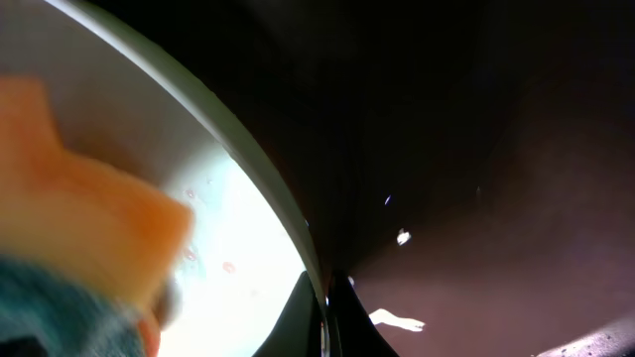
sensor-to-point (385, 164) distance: 8 centimeters
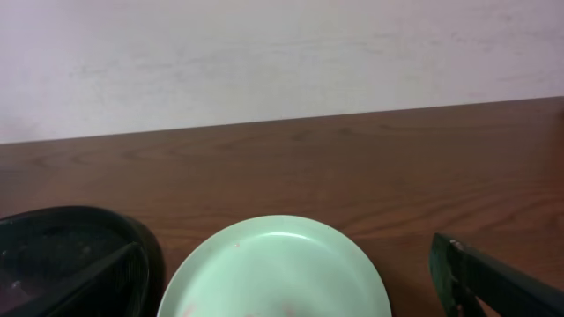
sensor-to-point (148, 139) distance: 61 centimeters
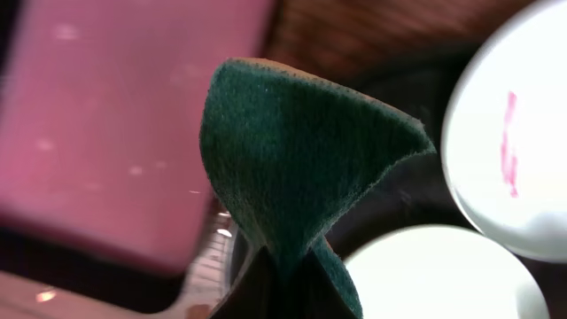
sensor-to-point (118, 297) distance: 20 centimeters
